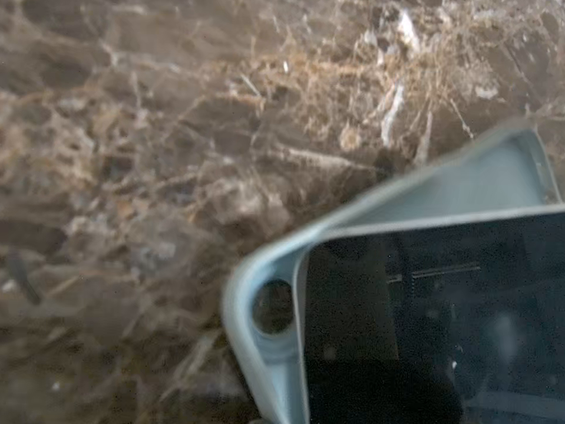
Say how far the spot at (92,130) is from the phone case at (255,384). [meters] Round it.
0.07
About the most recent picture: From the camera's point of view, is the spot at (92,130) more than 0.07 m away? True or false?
True
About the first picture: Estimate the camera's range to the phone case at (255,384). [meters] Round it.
0.10
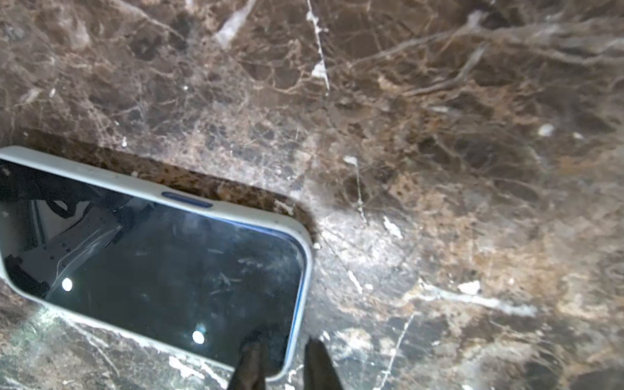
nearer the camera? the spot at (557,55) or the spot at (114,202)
spot at (557,55)
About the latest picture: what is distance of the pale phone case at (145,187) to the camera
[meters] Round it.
0.13
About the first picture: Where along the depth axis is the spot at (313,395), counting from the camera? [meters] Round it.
0.10
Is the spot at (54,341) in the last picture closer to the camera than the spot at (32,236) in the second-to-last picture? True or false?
False
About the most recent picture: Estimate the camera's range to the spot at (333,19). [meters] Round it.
0.11
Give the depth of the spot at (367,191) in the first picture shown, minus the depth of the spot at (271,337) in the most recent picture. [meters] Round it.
-0.02
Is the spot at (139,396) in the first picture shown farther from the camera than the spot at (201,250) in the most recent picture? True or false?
False
